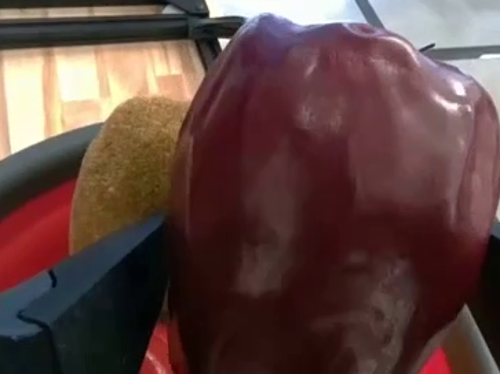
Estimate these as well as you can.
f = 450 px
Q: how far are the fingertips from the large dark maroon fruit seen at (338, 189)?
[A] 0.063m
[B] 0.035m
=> [B]
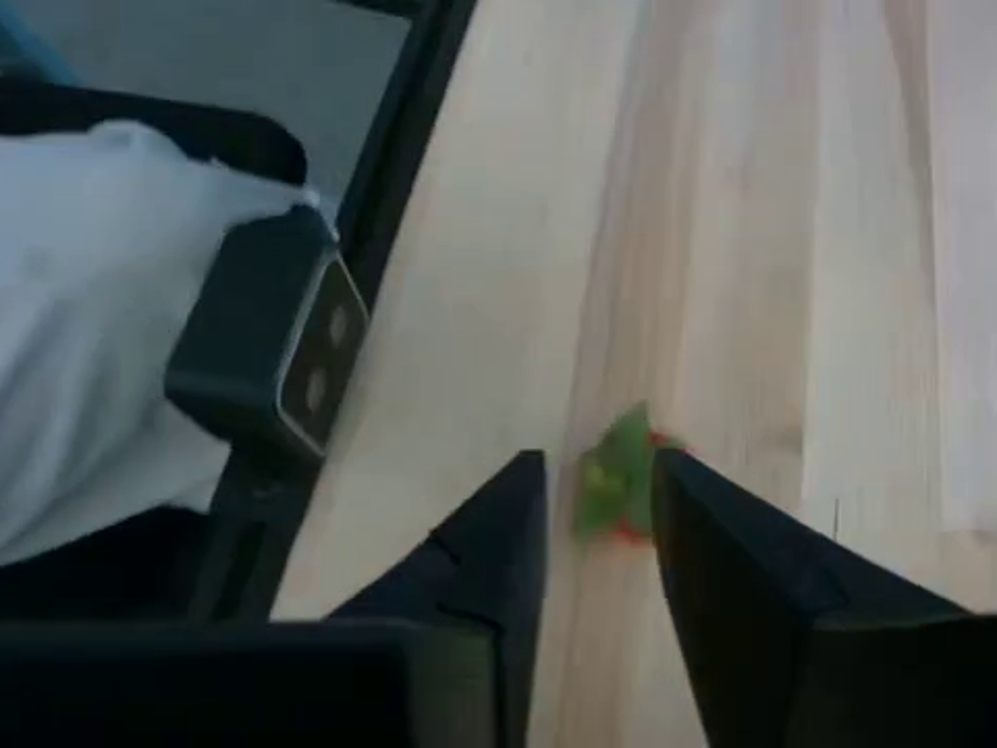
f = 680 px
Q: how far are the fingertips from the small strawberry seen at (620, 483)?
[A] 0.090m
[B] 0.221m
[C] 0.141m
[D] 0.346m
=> [A]
